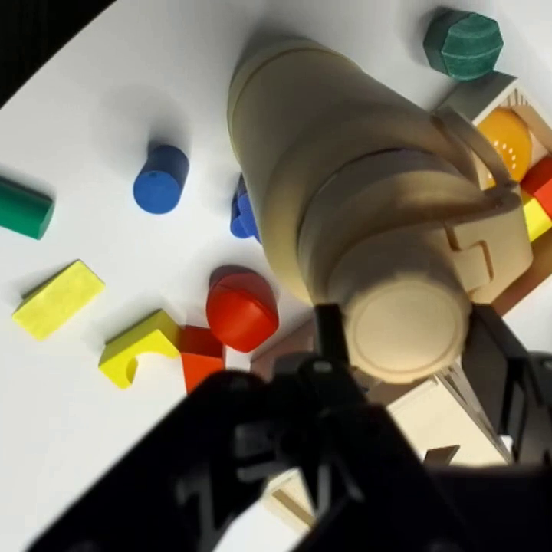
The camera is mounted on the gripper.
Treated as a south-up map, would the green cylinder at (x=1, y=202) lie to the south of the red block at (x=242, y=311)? yes
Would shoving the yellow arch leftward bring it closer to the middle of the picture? no
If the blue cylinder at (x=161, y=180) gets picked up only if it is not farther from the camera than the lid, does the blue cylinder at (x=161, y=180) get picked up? no
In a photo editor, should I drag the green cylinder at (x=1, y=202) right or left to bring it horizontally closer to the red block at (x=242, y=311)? right
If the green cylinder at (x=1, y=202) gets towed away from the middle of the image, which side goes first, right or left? left
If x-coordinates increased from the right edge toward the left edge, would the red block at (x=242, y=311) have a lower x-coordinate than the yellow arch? yes
